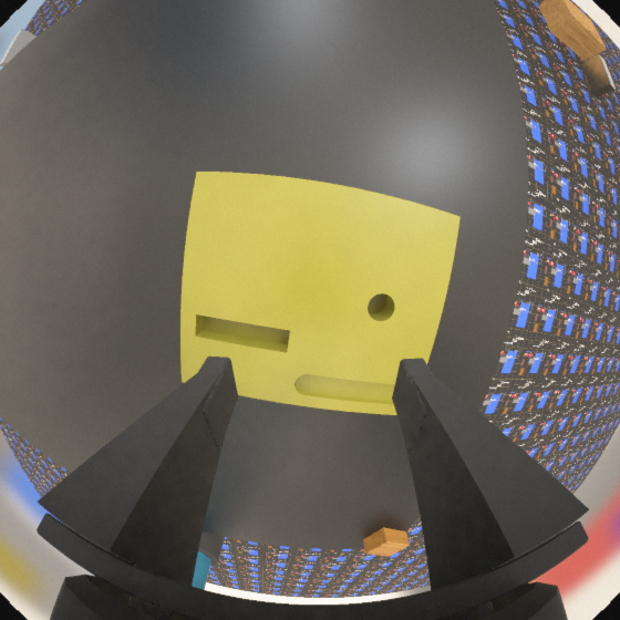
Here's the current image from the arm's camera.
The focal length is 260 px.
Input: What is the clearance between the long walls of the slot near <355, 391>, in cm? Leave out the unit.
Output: 1.5
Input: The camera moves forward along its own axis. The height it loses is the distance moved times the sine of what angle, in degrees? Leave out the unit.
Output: 77
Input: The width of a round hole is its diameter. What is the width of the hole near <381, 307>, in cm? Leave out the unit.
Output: 1.5
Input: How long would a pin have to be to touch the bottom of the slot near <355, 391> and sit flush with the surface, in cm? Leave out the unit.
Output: 0.4
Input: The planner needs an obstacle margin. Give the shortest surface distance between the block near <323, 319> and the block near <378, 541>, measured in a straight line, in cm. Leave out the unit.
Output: 19.8
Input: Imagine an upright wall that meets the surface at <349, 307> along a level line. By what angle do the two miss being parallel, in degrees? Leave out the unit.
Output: 90
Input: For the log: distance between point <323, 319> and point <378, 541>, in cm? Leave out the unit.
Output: 28.4
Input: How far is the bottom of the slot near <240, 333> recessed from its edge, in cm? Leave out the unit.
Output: 1.3
